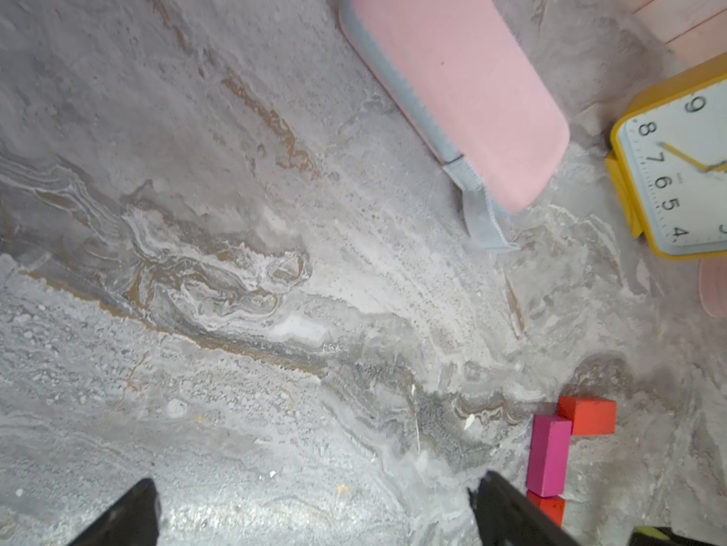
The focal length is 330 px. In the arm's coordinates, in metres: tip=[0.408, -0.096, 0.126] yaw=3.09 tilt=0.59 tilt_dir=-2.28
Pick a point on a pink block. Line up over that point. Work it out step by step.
Pink block: pixel (550, 426)
Spot straight below the gripper: (250, 390)
Offset right in the picture: about 0.244 m
Offset up in the picture: about -0.050 m
Picture right, in the arm's axes = (cos(yaw), sin(yaw)) = (cos(3.09), sin(3.09)) = (-0.999, 0.052)
Picture up, in the arm's axes = (-sin(yaw), cos(yaw)) = (-0.052, -0.999)
Move = offset right * picture right + offset up * picture up = 0.244 * (-0.999, 0.052) + (-0.050) * (-0.052, -0.999) = (-0.241, 0.063) m
Target = tip + move = (0.408, -0.096) + (-0.241, 0.063) = (0.167, -0.033) m
Length of the move = sqrt((-0.241)^2 + 0.063^2) = 0.249 m
Lined up before the move (within 0.02 m)? 0.249 >= 0.02, so no
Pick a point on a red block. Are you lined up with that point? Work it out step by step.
Red block: pixel (593, 413)
Spot straight below the gripper: (250, 390)
Offset right in the picture: about 0.298 m
Offset up in the picture: about -0.048 m
Picture right, in the arm's axes = (cos(yaw), sin(yaw)) = (cos(3.09), sin(3.09)) = (-0.999, 0.052)
Picture up, in the arm's axes = (-sin(yaw), cos(yaw)) = (-0.052, -0.999)
Move = offset right * picture right + offset up * picture up = 0.298 * (-0.999, 0.052) + (-0.048) * (-0.052, -0.999) = (-0.295, 0.063) m
Target = tip + move = (0.408, -0.096) + (-0.295, 0.063) = (0.113, -0.033) m
Length of the move = sqrt((-0.295)^2 + 0.063^2) = 0.302 m
Lined up (within 0.02 m)? 0.302 >= 0.02, so no
